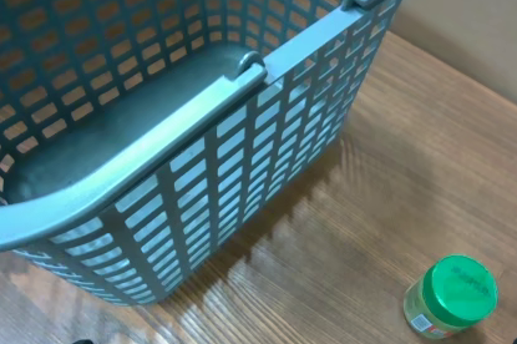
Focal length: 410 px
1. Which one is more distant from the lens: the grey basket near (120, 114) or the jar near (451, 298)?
The grey basket
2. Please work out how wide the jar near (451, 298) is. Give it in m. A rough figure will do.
0.06 m
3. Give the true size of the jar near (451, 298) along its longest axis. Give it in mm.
97 mm
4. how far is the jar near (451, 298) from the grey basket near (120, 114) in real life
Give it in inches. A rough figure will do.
17 in
